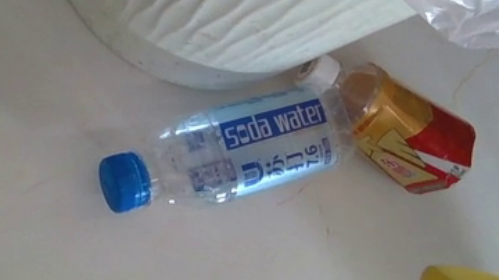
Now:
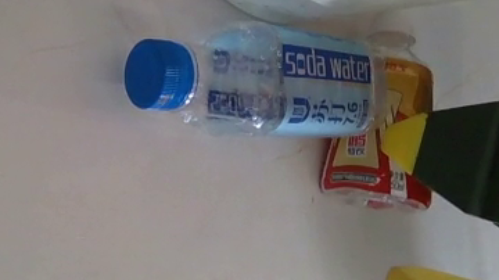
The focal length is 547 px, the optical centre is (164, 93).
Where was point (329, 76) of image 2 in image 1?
[276, 133]
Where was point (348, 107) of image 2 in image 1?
[306, 152]
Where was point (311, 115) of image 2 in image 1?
[266, 173]
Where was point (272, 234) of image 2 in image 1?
[290, 274]
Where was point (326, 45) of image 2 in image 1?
[267, 106]
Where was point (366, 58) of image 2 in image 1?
[316, 101]
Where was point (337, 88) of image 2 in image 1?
[288, 140]
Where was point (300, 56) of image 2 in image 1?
[240, 127]
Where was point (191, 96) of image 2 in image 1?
[153, 191]
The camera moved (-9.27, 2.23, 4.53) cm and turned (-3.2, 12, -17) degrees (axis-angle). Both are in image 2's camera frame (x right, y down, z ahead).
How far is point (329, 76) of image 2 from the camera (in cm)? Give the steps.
Same point in image 1: (276, 133)
Lens distortion: small
Corrected for the turn = (276, 133) rotated by (3.2, -12, 17) degrees = (150, 116)
Disparity in x = 150 - 329 = -179 px
Pixels from centre = 150 - 164 = -14 px
Depth = (focal length * move right - pixels from centre * move ahead) / disparity = (547 * (-9.27) - (-14) * 4.53) / (-179) = (-5070.69 - (-63.42)) / (-179) = -5007.27 / (-179) = 28.0 cm
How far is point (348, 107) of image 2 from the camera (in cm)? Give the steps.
Same point in image 1: (306, 152)
Lens distortion: small
Corrected for the turn = (306, 152) rotated by (3.2, -12, 17) degrees = (172, 141)
Disparity in x = 172 - 348 = -176 px
Pixels from centre = 172 - 164 = 8 px
Depth = (focal length * move right - pixels from centre * move ahead) / disparity = (547 * (-9.27) - 8 * 4.53) / (-176) = (-5070.69 - 36.24) / (-176) = -5106.93 / (-176) = 29.0 cm
